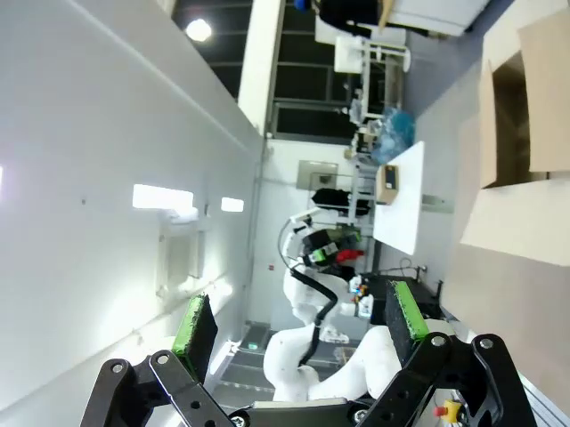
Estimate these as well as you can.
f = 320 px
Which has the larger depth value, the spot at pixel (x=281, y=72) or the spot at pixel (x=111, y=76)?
The spot at pixel (x=281, y=72)
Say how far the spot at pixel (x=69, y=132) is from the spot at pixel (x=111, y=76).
Roughly 0.5m
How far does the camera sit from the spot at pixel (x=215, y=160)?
Roughly 3.6m
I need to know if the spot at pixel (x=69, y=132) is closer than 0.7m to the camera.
No
